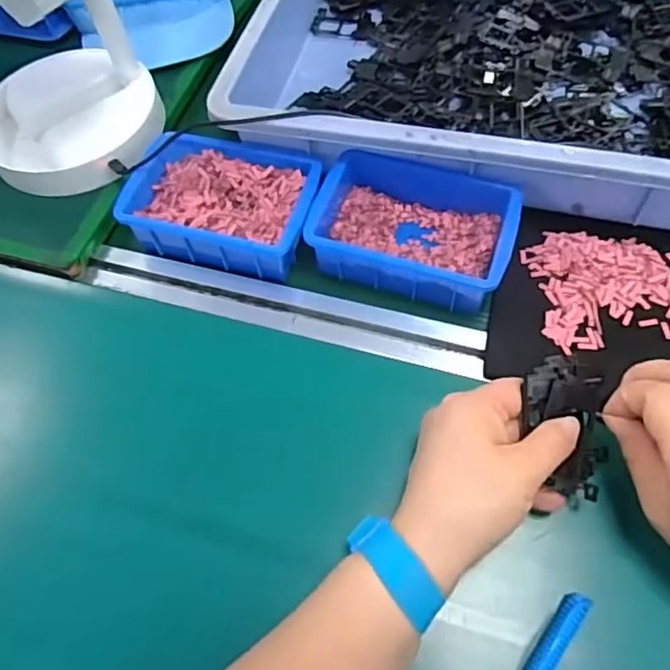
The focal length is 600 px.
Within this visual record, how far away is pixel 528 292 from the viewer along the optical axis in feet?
1.461

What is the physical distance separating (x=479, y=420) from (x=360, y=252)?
0.161 m

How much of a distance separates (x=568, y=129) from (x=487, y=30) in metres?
0.139

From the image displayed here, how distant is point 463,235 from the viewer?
47.3cm

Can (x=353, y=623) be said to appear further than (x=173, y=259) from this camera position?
No

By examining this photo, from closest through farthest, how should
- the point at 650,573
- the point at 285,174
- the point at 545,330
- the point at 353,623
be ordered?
the point at 353,623
the point at 650,573
the point at 545,330
the point at 285,174

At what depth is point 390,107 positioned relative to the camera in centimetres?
51.7

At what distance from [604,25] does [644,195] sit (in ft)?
0.754

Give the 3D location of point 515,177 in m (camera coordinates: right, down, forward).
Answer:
(0.142, -0.125, 0.458)

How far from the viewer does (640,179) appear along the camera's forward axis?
40.3 cm

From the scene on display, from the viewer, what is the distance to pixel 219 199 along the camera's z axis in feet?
1.576

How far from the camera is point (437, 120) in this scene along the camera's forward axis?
20.15 inches

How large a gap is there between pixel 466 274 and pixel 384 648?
0.244 metres

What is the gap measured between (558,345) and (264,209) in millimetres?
241

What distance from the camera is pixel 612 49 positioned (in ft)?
1.761

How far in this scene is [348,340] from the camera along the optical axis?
0.462 metres

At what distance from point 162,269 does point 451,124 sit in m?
0.278

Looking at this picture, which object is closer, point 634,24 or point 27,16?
point 27,16

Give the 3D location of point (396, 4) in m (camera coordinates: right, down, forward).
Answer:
(0.063, -0.337, 0.574)

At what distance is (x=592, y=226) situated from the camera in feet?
1.572

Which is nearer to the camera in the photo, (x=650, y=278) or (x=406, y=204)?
(x=650, y=278)

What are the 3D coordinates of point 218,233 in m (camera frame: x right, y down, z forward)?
(-0.089, -0.080, 0.453)

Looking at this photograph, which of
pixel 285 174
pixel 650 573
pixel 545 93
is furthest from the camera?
pixel 545 93
